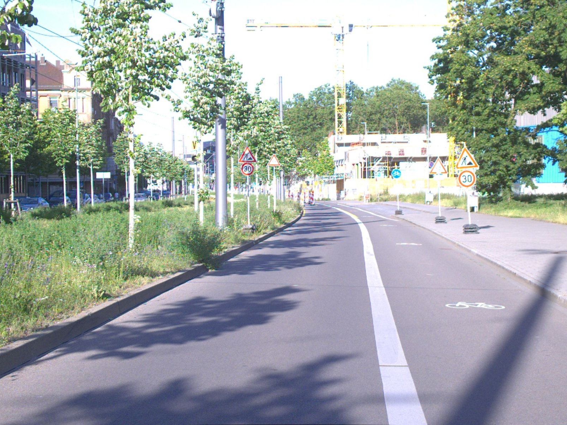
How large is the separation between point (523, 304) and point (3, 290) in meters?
7.46

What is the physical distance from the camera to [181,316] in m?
14.4

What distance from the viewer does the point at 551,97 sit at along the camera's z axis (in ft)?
210

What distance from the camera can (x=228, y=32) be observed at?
123ft

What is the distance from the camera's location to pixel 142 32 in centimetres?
2275

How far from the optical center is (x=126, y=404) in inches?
342

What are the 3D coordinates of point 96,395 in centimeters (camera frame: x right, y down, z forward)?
(-138, 135, 901)

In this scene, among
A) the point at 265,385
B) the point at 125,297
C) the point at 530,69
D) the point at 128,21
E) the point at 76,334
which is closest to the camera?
the point at 265,385

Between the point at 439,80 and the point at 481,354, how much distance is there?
6739 centimetres

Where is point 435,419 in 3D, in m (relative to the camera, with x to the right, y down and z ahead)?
(1.03, 1.40, 8.26)

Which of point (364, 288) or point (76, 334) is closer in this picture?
point (76, 334)

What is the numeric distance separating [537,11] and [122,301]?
180 feet

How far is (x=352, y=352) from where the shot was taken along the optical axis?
11645 millimetres

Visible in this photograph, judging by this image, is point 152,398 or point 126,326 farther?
point 126,326

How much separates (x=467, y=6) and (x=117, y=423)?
68241mm

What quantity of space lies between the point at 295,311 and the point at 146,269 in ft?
12.6

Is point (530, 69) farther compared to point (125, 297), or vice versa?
point (530, 69)

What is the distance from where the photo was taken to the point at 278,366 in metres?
10.7

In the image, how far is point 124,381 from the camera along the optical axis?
31.9 feet

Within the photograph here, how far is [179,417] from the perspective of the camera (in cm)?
823

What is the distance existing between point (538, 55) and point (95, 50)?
48.8 m

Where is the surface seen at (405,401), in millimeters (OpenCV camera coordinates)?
(900, 1387, 8991)

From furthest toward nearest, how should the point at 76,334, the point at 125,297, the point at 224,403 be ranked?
the point at 125,297 > the point at 76,334 > the point at 224,403
